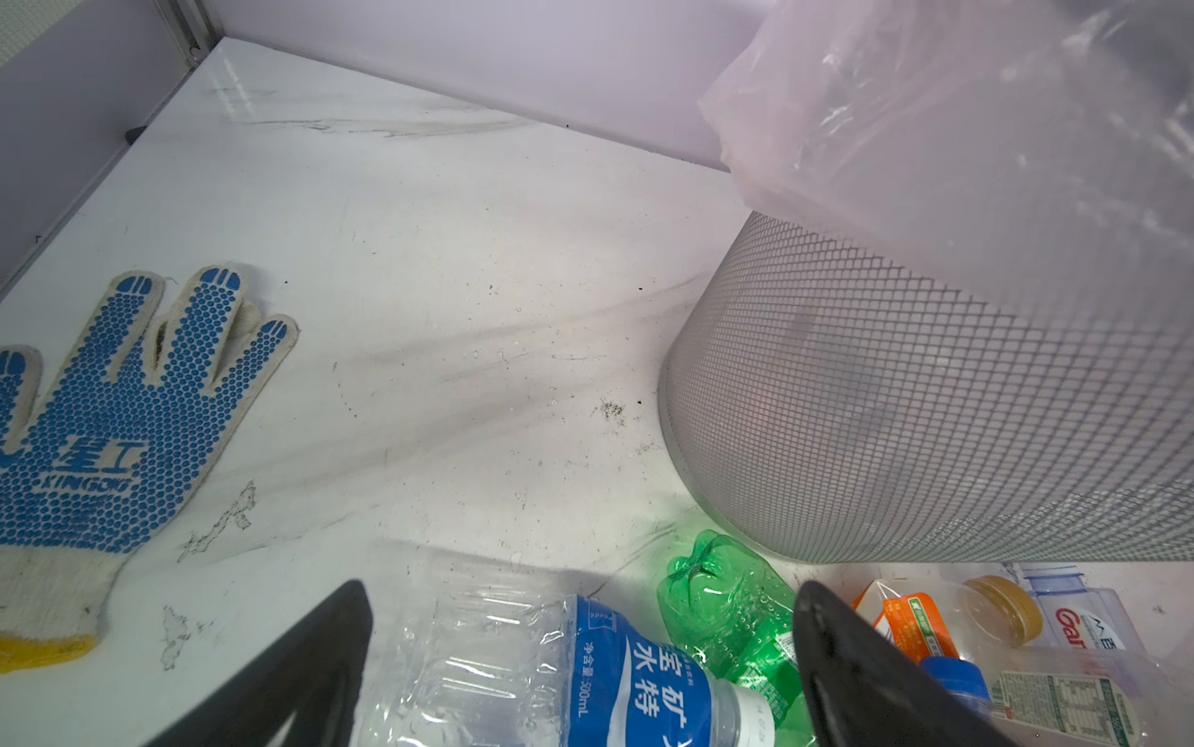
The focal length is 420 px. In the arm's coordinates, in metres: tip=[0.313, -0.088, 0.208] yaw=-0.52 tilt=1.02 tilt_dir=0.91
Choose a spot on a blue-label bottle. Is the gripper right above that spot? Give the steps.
Blue-label bottle: at (614, 660)
Spot straight below the gripper: (511, 627)
Gap right in the picture ≈ 0.050 m
Gap up in the picture ≈ -0.015 m
Picture right, in the arm's axes = (cos(yaw), sin(yaw)) = (cos(-0.52), sin(-0.52)) = (0.868, -0.497)
Picture up, in the arm's axes = (-sin(yaw), cos(yaw)) = (0.497, 0.868)
Move = gap right * picture right + gap up * picture up = 0.050 * (0.868, -0.497) + (-0.015) * (0.497, 0.868) = (0.036, -0.038) m
Target = tip + move = (0.313, -0.088) + (0.036, -0.038) = (0.349, -0.126) m
Distance to move = sqrt(0.036^2 + (-0.038)^2) = 0.052 m
Lined up (within 0.02 m)? 0.052 >= 0.02, so no
